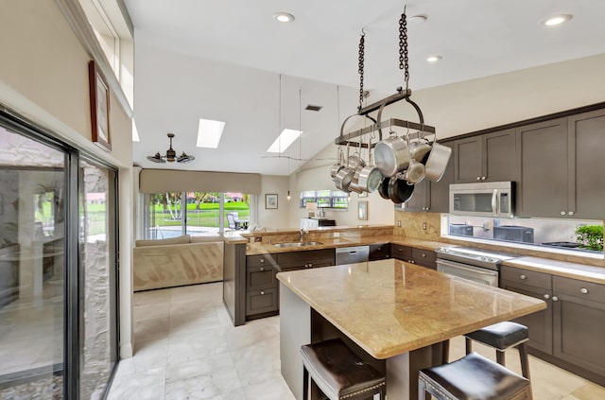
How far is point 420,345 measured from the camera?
121 cm

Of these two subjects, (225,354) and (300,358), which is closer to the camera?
(300,358)

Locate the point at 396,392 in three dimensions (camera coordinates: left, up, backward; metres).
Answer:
(-0.54, -1.10, -1.63)

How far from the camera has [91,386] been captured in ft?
6.48

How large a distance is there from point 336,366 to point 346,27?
7.03ft

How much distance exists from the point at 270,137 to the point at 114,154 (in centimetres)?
445

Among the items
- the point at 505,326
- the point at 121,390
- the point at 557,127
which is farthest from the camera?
the point at 557,127

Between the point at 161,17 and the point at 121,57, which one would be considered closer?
the point at 161,17

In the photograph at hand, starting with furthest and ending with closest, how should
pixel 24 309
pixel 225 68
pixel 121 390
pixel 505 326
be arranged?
pixel 225 68
pixel 121 390
pixel 505 326
pixel 24 309

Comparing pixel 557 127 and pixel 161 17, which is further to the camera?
pixel 557 127

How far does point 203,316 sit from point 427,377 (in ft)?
9.94

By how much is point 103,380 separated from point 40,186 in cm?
176

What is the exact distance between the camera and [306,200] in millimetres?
8359

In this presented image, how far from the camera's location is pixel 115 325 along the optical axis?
2615 millimetres

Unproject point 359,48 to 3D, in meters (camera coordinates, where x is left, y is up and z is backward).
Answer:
(-0.43, 1.15, -2.17)

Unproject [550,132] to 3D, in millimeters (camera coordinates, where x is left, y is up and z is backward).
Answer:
(-2432, 658, -2799)

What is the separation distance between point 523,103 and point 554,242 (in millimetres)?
1594

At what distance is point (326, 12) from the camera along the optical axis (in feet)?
5.96

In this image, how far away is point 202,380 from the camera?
7.93 ft

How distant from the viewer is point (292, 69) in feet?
9.00

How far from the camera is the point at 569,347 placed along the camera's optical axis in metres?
2.47

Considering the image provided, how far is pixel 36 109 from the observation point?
0.98 metres

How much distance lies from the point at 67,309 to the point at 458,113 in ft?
15.2
